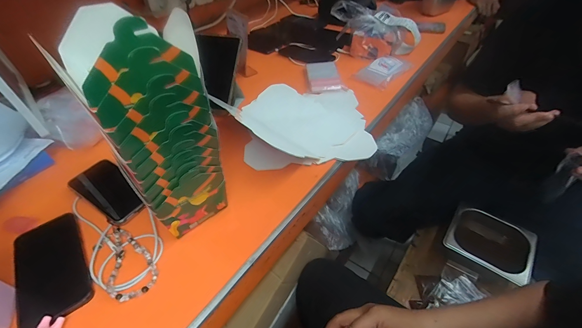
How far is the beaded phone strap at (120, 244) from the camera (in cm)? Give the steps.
Endpoints: (120, 227), (120, 302)
True size: about 10.2 cm
Size in the image = 302 - 227 = 75 px
Focal length: about 270 px
Distance = focal length * true size / size in the image = 270 * 10.2 / 75 = 36.7 cm
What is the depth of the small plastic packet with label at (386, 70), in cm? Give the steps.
Endpoints: (355, 77), (410, 64)
True size: about 14.5 cm
Size in the image = sqrt((410 - 355)^2 + (77 - 64)^2) = 57 px
Distance = focal length * true size / size in the image = 270 * 14.5 / 57 = 68.7 cm
